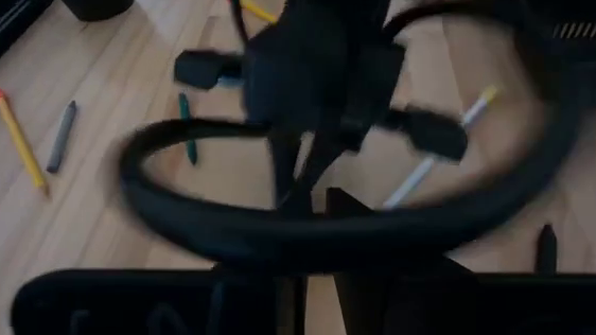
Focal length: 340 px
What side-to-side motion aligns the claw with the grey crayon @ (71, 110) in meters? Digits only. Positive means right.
-0.230
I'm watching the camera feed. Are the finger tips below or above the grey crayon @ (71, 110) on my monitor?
below
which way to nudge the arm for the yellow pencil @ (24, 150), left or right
left
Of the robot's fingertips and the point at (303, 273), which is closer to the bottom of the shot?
the point at (303, 273)
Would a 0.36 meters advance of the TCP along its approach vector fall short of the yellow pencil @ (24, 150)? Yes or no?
no
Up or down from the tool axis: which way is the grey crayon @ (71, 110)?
down
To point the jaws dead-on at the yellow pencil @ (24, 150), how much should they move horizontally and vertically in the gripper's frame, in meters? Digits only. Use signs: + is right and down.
-0.254, 0.053
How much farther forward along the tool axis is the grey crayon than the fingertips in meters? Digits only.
0.233
